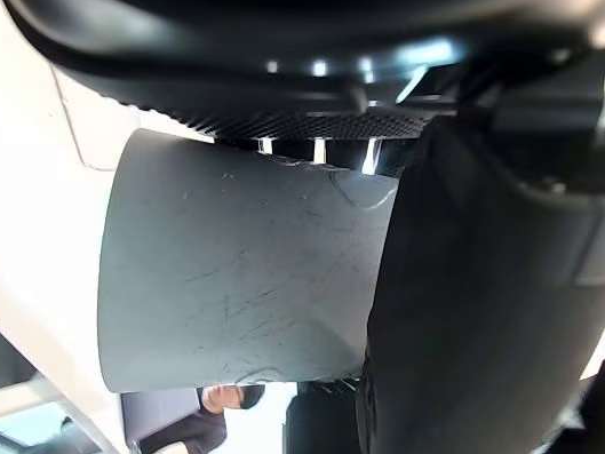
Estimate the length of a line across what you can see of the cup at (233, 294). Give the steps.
Real span: about 5.9 cm
Edges: (216, 383), (260, 155)
Apparent span = sqrt((260 - 216)^2 + (383 - 155)^2) = 232 px
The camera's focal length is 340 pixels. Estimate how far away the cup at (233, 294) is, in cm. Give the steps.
Depth = focal length * real span / apparent span = 340 * 5.9 / 232 = 8.6 cm
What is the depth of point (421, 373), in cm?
6.1
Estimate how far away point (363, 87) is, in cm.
5.4
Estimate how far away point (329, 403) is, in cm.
9.0
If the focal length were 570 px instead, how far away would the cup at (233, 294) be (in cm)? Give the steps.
Depth = focal length * real span / apparent span = 570 * 5.9 / 232 = 14.5 cm
